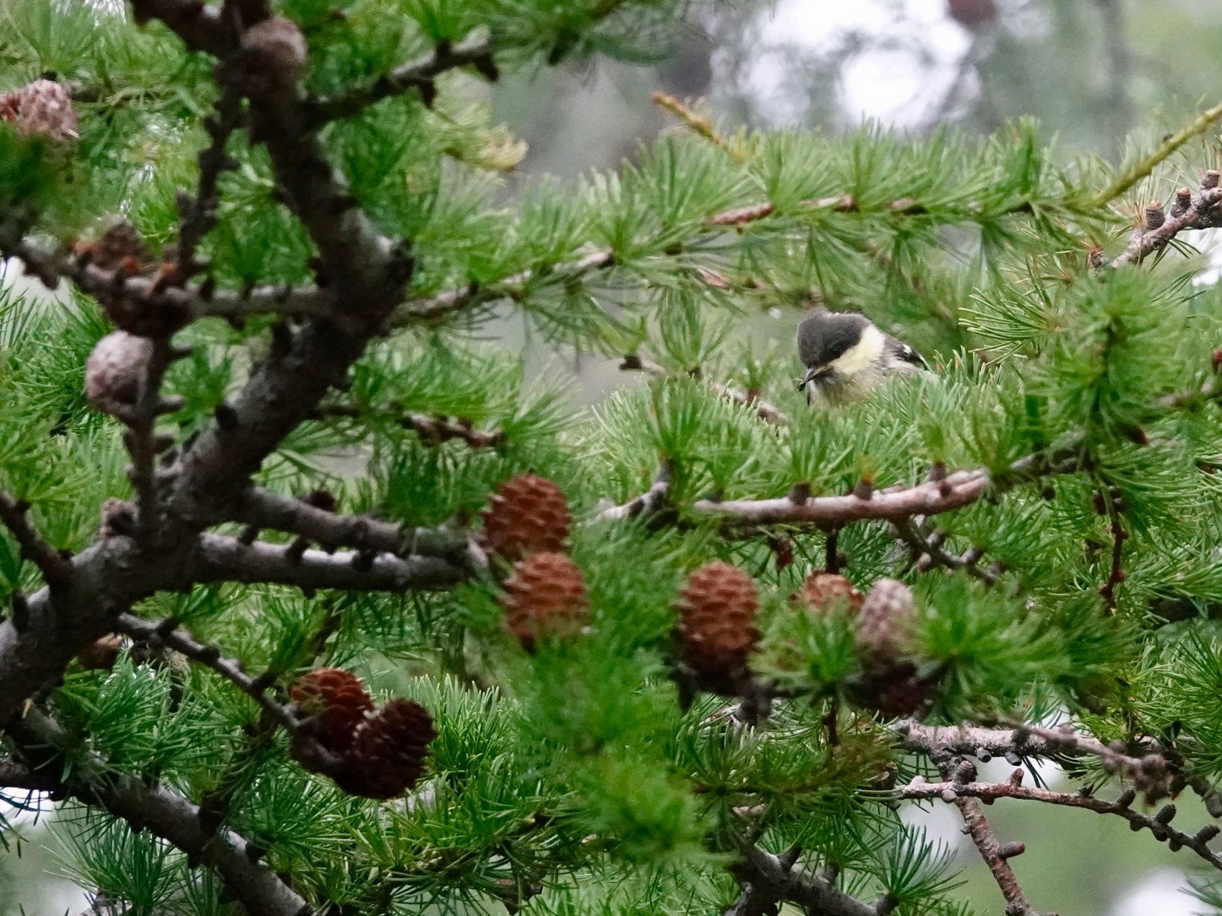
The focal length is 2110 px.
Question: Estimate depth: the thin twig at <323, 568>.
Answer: roughly 51.4 cm

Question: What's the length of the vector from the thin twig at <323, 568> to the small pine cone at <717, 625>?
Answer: roughly 10.2 cm

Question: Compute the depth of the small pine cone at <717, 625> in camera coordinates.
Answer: roughly 48.0 cm

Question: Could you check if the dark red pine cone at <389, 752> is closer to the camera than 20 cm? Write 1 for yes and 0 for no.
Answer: 0

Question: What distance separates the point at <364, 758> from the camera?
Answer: roughly 53.6 cm

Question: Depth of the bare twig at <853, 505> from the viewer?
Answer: roughly 52.9 cm

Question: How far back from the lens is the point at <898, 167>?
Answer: roughly 50.5 cm

